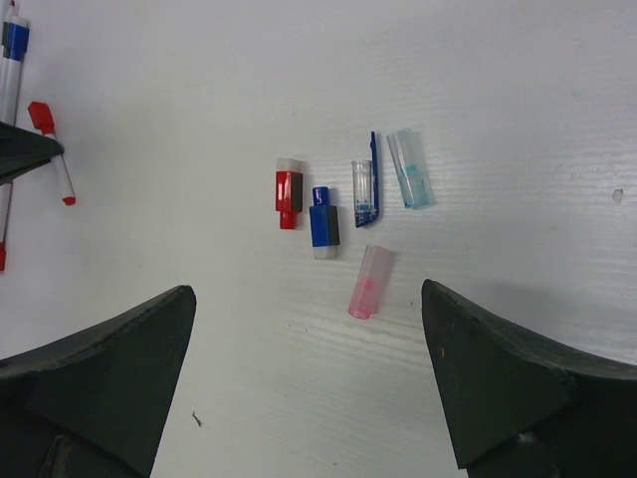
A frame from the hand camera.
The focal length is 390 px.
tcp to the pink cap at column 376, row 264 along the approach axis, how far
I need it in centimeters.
4
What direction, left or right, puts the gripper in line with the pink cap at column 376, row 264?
right
